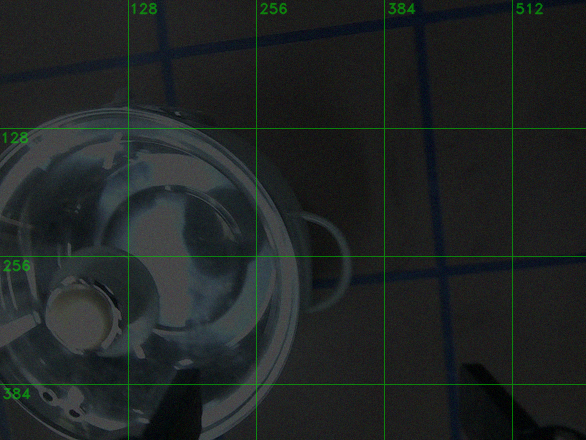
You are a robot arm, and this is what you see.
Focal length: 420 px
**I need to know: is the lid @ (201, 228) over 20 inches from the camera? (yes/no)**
no

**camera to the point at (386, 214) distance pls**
roughly 16.1 inches

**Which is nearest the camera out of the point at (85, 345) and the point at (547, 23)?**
the point at (85, 345)

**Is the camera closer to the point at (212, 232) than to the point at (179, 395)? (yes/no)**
no

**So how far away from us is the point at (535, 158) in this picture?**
roughly 15.6 inches

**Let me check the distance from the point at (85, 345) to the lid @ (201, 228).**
roughly 6.2 inches

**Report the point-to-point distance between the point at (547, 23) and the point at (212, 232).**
roughly 14.1 inches

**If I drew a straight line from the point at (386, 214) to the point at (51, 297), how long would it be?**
roughly 11.3 inches

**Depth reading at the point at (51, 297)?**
roughly 9.3 inches

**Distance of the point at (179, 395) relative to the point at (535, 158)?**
roughly 15.3 inches

